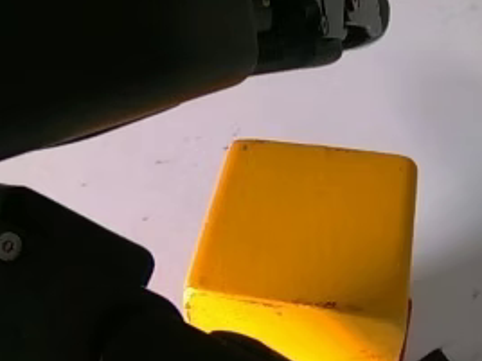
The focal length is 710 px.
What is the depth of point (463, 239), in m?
0.26
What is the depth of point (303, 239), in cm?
15.2
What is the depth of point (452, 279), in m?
0.25
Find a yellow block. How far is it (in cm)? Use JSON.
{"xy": [299, 268], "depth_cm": 14.8}
